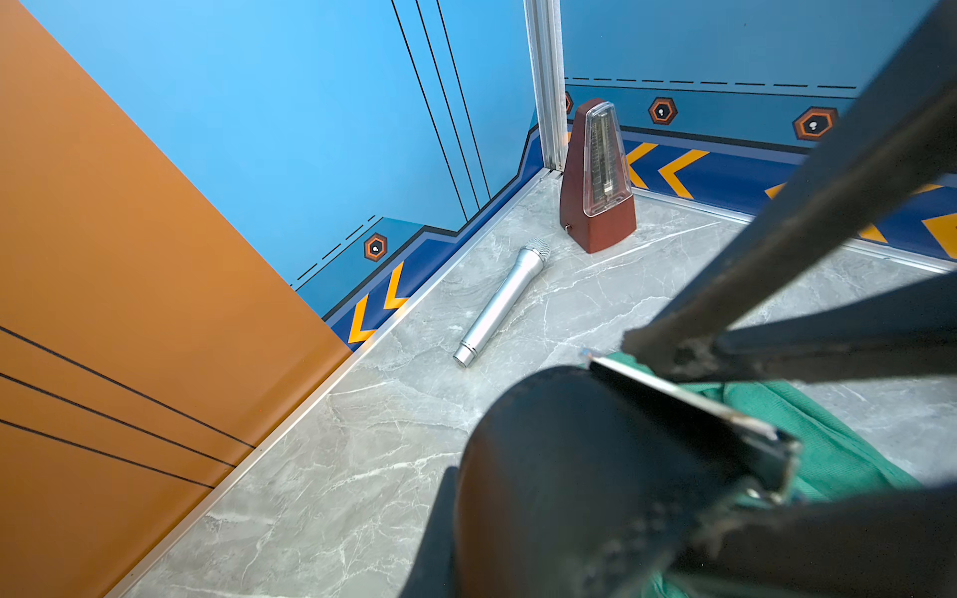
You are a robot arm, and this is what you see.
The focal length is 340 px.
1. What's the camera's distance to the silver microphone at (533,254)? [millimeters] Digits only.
540
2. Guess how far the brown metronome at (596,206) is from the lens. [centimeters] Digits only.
52.0
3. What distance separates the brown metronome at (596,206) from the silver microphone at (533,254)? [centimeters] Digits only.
11.7
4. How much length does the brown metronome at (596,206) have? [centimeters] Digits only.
20.5
